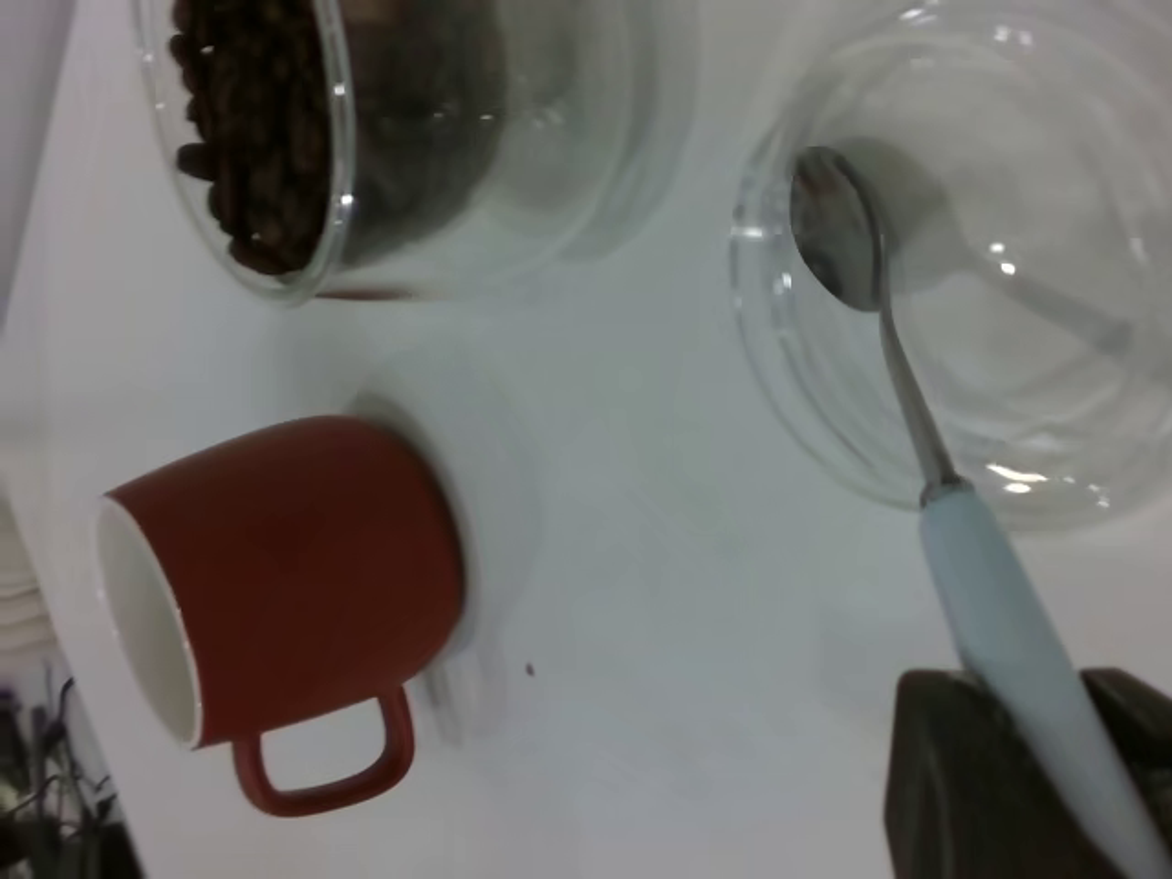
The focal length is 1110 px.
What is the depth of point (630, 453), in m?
0.273
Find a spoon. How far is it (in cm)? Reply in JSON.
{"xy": [1002, 630], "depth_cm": 12.1}
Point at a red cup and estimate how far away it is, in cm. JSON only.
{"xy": [282, 568], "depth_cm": 31.1}
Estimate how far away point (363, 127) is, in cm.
19.4
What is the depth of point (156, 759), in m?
0.738
